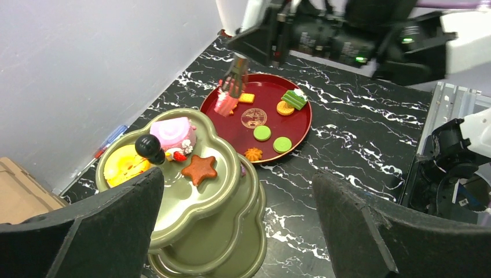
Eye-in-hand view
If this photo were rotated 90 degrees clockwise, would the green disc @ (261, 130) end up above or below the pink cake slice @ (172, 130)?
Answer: Below.
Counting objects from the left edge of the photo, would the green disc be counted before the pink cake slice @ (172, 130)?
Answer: No.
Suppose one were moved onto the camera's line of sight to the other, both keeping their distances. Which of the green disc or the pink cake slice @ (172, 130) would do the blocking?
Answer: The pink cake slice.
